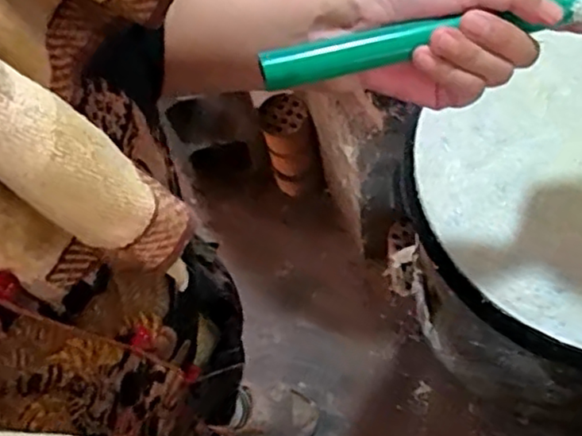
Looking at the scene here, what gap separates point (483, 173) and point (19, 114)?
1.523ft

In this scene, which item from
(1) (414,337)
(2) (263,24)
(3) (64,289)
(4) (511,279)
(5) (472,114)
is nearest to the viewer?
(3) (64,289)

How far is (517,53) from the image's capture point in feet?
1.18

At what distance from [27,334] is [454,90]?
25.6 centimetres

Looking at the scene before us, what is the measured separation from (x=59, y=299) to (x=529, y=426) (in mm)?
760

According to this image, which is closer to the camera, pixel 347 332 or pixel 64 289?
pixel 64 289

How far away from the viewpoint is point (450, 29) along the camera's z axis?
0.35 metres

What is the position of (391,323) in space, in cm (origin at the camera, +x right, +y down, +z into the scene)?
(23.4, 24.4, 144.0)

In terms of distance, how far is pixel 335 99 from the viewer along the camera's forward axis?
1.05 m

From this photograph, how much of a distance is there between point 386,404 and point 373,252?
1.150ft

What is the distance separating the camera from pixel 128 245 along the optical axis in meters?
0.24

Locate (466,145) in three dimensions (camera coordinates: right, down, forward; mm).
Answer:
(171, -70, 598)

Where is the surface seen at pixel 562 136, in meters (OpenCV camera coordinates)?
(0.261, -0.078, 0.579)

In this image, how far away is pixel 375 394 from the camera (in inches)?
54.27

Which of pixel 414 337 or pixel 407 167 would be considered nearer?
pixel 407 167

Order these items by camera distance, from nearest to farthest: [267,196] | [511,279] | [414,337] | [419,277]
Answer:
[511,279], [419,277], [414,337], [267,196]

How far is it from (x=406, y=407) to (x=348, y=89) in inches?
28.02

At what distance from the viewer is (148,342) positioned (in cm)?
33.7

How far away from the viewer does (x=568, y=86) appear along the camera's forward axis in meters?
0.60

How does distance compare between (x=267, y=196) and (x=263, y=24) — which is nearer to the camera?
(x=263, y=24)

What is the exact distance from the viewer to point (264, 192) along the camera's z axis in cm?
159.9

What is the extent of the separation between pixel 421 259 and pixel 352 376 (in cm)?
68.2

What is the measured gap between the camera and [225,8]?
40.8 cm
